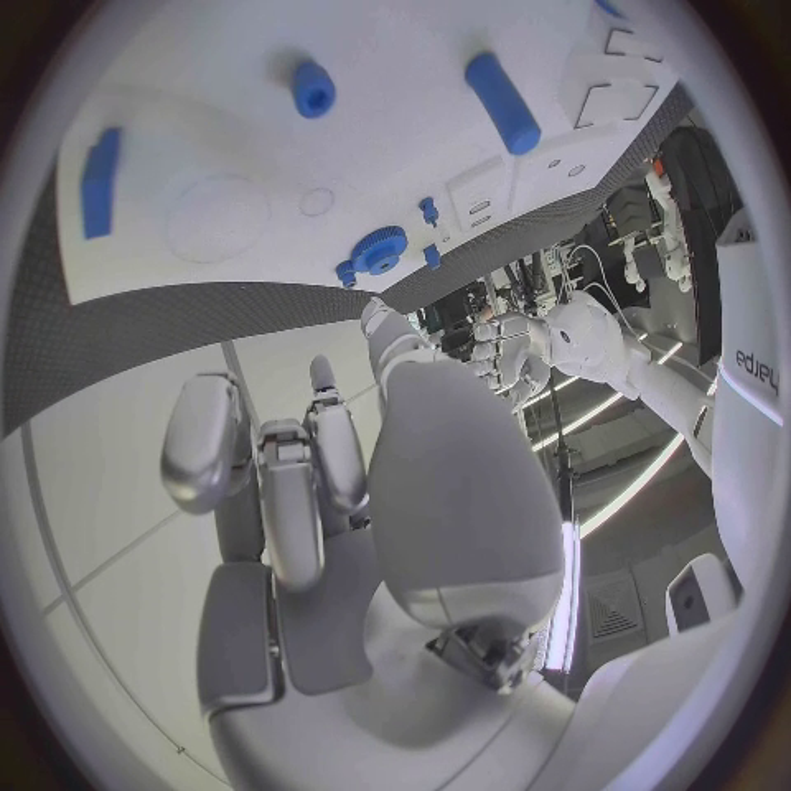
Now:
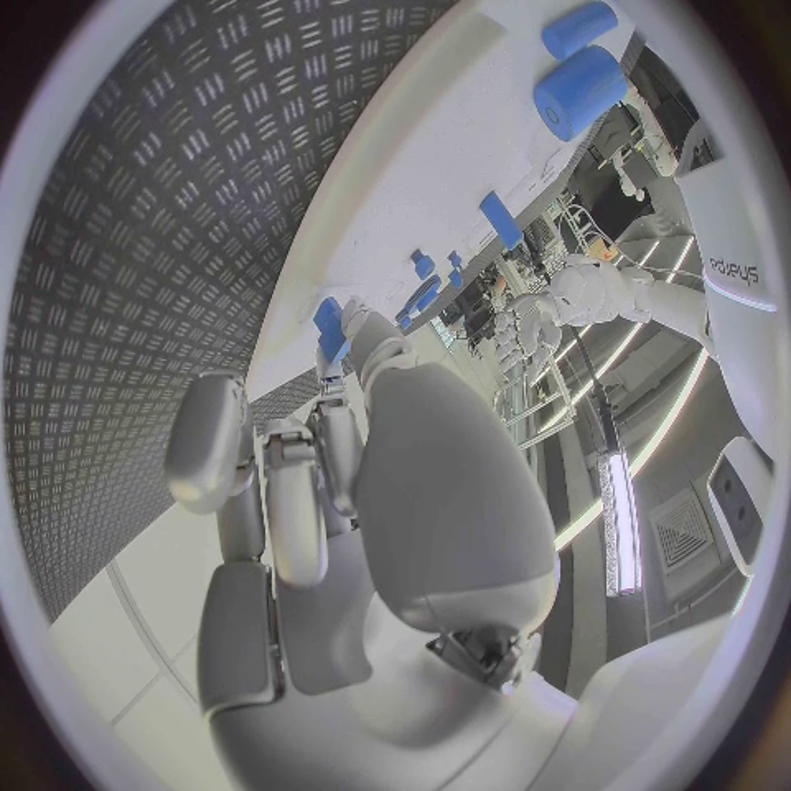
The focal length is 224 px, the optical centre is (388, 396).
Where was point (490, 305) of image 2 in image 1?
[471, 329]
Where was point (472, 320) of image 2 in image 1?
[450, 337]
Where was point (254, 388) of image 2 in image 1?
[89, 273]
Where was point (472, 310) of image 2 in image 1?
[452, 327]
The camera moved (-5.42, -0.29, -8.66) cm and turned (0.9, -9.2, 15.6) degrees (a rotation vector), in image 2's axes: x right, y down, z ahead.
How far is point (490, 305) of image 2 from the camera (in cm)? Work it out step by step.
In image 1: (471, 329)
Lens distortion: too large to triangulate
Depth ≈ 194.7 cm
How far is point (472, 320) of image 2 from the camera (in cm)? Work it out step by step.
In image 1: (450, 337)
Lens distortion: too large to triangulate
Depth ≈ 210.4 cm
